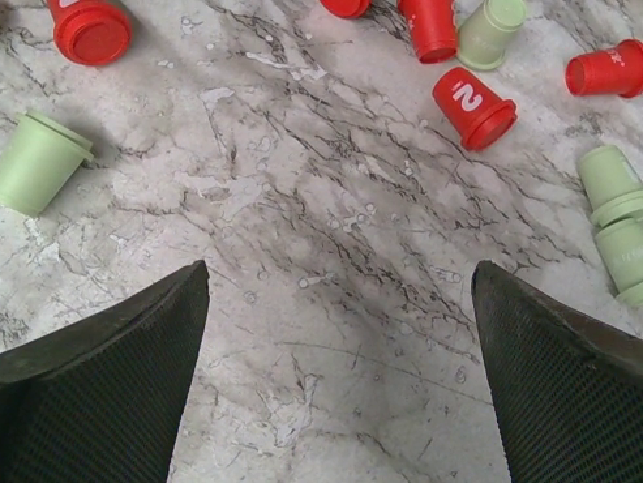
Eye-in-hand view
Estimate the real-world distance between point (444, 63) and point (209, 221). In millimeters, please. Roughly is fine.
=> 174 mm
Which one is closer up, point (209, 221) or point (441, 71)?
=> Point (209, 221)
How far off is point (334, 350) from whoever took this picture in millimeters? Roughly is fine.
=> 255 mm
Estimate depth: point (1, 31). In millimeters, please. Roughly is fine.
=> 272 mm
